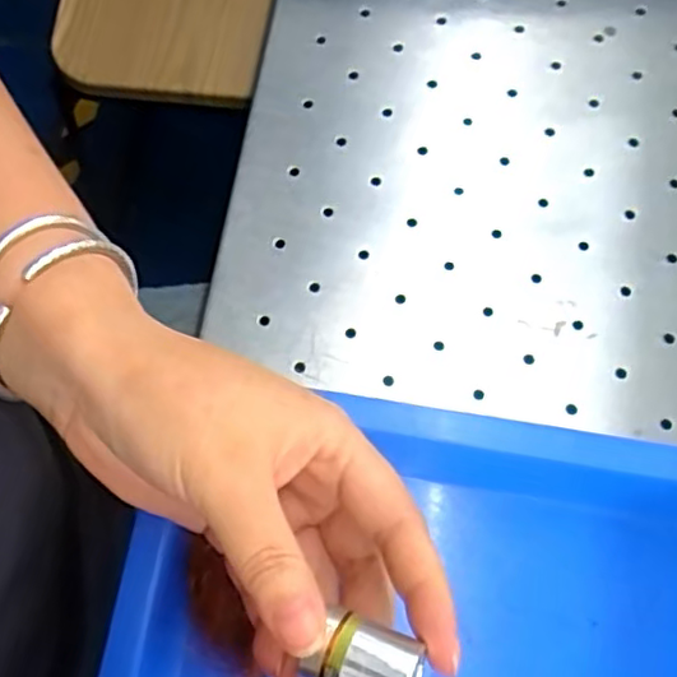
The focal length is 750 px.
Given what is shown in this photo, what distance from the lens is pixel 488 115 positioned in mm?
379

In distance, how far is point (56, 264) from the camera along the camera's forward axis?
0.239 meters

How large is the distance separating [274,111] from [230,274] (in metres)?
0.092

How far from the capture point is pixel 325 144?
0.375 metres

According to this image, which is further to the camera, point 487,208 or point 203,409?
point 487,208

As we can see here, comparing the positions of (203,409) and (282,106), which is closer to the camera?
(203,409)

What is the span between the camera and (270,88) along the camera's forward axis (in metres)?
0.388

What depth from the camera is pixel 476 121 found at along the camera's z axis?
1.239 ft

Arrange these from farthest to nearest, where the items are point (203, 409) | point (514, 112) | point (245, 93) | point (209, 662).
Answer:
point (245, 93) → point (514, 112) → point (209, 662) → point (203, 409)

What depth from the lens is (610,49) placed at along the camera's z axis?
0.394 m

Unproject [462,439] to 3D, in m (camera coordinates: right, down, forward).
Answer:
(0.047, 0.039, 0.291)

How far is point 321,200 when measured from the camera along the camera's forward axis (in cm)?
35.9

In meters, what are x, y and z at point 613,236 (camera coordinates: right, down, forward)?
(0.125, -0.046, 0.357)

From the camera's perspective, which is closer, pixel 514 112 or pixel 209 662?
pixel 209 662

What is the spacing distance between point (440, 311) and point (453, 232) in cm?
4.1

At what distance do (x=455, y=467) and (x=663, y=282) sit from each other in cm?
13.6

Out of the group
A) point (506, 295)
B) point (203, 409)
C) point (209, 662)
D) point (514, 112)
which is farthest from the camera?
point (514, 112)

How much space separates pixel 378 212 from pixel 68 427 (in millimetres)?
185

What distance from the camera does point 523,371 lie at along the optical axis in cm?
33.5

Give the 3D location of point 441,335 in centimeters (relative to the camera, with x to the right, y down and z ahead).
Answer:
(4.5, 0.0, 33.8)

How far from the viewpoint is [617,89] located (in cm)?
38.4

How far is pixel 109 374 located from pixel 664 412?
236 mm

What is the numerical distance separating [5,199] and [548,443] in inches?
8.59
